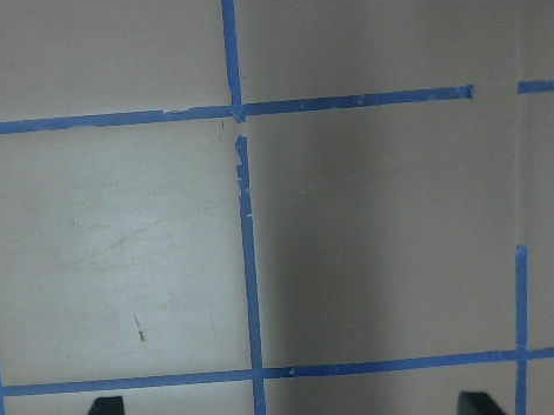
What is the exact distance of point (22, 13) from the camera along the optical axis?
439mm

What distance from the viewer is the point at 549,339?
1.664 feet

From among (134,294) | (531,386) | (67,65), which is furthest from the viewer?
(531,386)

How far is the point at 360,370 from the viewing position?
19.78 inches

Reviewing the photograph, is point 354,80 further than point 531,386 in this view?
No

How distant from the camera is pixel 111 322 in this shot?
0.483m

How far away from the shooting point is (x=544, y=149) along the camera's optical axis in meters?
0.480

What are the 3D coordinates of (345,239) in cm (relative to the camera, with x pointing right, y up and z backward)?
(6.0, -2.8, -48.3)

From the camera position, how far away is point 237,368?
0.496m

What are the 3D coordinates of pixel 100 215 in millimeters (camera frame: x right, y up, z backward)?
(-154, -7, -468)

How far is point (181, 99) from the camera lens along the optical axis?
0.457 m

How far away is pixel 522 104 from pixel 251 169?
23.6 centimetres

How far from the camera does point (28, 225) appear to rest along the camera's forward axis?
466 mm

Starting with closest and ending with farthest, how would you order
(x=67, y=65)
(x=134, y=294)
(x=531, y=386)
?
(x=67, y=65), (x=134, y=294), (x=531, y=386)

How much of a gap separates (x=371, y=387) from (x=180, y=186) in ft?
0.829

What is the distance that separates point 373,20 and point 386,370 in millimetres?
308

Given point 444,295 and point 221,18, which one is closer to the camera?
point 221,18

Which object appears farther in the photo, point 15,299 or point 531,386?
point 531,386

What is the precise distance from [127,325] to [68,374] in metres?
0.073

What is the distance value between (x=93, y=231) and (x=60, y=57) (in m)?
0.150

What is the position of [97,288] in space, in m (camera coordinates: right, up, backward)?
(-0.160, -0.072, -0.478)

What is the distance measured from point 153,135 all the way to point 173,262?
0.369ft

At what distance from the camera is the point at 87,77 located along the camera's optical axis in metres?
0.450
